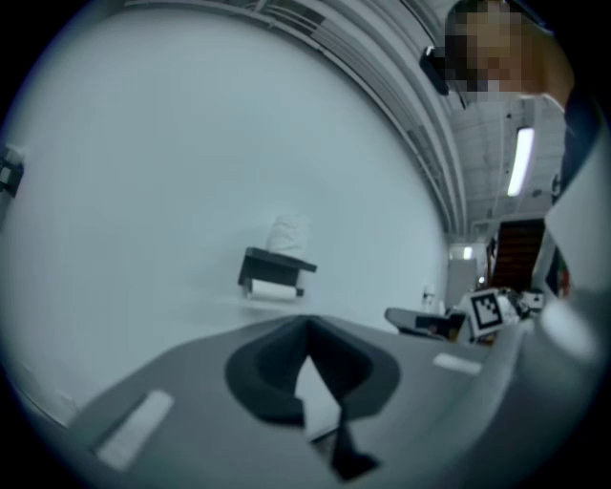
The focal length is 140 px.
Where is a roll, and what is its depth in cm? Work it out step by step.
Pixel: (287, 233)
Opposite edges: (284, 254), (293, 214)
Size in pixels = √((293 - 284)² + (254 - 214)²) = 41 px
Actual size ≈ 9.9 cm
Depth = focal length · actual size / size in pixels = 140 · 9.9 / 41 = 33.8 cm
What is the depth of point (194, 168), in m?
0.294
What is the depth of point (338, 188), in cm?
57.3
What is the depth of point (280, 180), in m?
0.431
